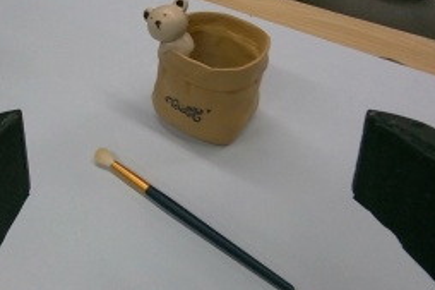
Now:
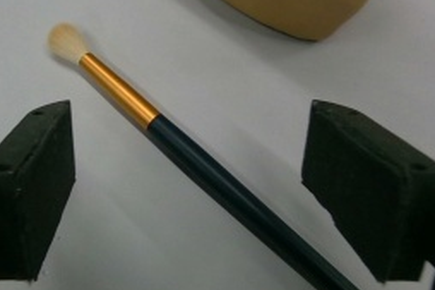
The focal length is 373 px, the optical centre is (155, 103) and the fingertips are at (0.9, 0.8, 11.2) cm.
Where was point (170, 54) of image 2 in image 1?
[155, 158]
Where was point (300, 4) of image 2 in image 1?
[211, 129]
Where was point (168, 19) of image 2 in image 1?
[153, 142]
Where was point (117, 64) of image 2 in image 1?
[129, 165]
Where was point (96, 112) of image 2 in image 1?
[119, 188]
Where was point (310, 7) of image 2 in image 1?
[216, 130]
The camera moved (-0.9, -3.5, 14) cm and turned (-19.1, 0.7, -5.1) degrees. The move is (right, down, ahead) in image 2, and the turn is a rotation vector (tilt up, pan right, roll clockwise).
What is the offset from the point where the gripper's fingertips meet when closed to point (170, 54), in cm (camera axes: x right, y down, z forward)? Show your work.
In image 1: (155, 158)
Lens distortion: small
With the camera's turn undone = (155, 158) rotated by (19.1, -0.7, 5.1) degrees = (151, 32)
Disparity in y = 32 - 54 = -22 px
Pixels from centre = 32 - 103 = -71 px
Depth = (focal length * move down - pixels from centre * move ahead) / disparity = (373 * (-3.5) - (-71) * 14) / (-22) = (-1305.5 - (-994)) / (-22) = -311.5 / (-22) = 14.2 cm
Right of the camera = (x - centre x) * depth / focal length = (170 - 155) * 14.2 / 373 = 0.6 cm
Down from the camera = (y - centre y) * depth / focal length = (54 - 103) * 14.2 / 373 = -1.9 cm
From the fingertips = (right, down, depth) - fingertips = (0.6, -1.9, 14.2) - (0.9, 0.8, 11.2) = (-0.3, -2.7, 3.0) cm
Between the fingers? no
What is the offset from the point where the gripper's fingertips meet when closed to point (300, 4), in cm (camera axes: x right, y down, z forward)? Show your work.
In image 1: (211, 129)
Lens distortion: small
With the camera's turn undone = (211, 129) rotated by (19.1, -0.7, 5.1) degrees = (211, 7)
Disparity in x = 211 - 300 = -89 px
Pixels from centre = 211 - 155 = 56 px
Depth = (focal length * move right - pixels from centre * move ahead) / disparity = (373 * (-0.9) - 56 * 14) / (-89) = (-335.7 - 784) / (-89) = -1119.7 / (-89) = 12.6 cm
Right of the camera = (x - centre x) * depth / focal length = (300 - 155) * 12.6 / 373 = 4.9 cm
Down from the camera = (y - centre y) * depth / focal length = (4 - 103) * 12.6 / 373 = -3.3 cm
From the fingertips = (right, down, depth) - fingertips = (4.9, -3.3, 12.6) - (0.9, 0.8, 11.2) = (4.0, -4.1, 1.4) cm
Between the fingers? no
